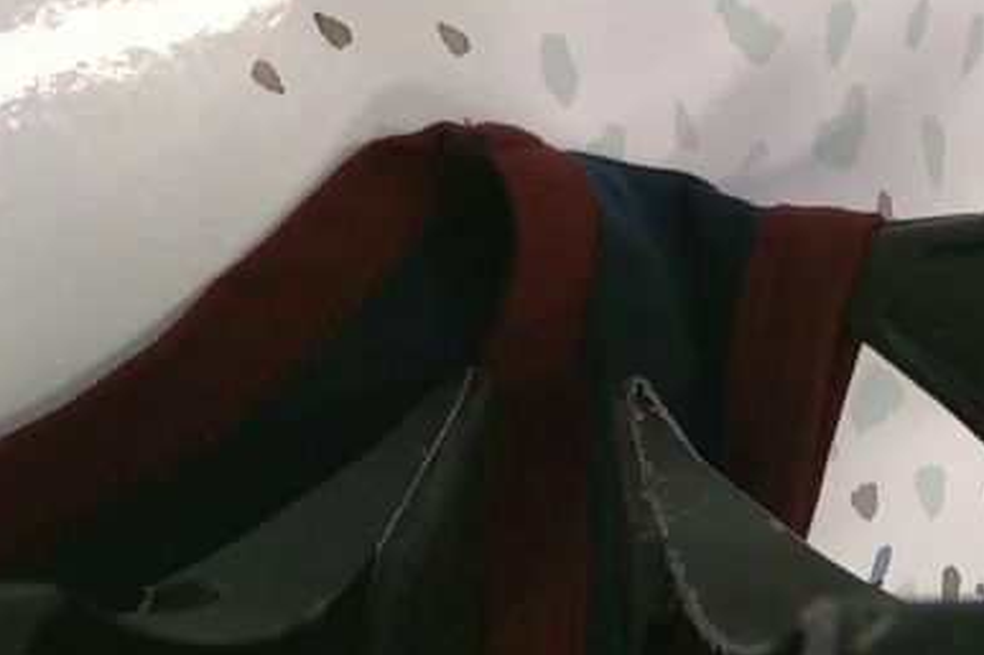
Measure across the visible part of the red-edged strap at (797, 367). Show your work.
Physical size ≈ 2.0 cm
Opposite edges: (733, 355), (851, 377)
Size in pixels = √((851 - 733)² + (377 - 355)²) = 120 px
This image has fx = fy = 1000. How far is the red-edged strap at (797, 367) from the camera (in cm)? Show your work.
Depth = focal length · physical size / size in pixels = 1000 · 2.0 / 120 = 16.7 cm
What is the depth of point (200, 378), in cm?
12.4
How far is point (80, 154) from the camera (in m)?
0.117
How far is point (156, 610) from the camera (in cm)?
6.7
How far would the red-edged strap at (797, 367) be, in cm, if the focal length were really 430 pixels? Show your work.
Depth = focal length · physical size / size in pixels = 430 · 2.0 / 120 = 7.2 cm
